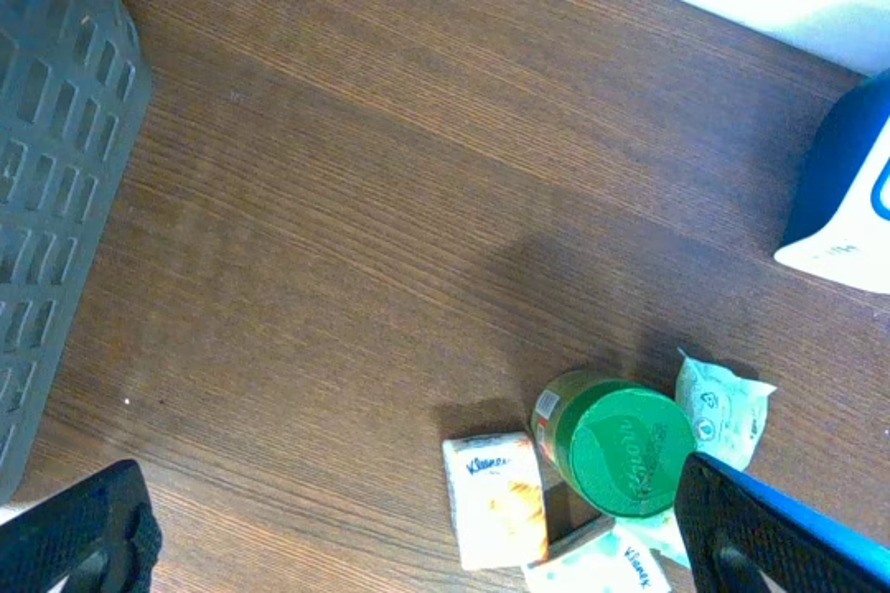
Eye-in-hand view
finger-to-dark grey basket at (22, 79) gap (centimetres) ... 24.8
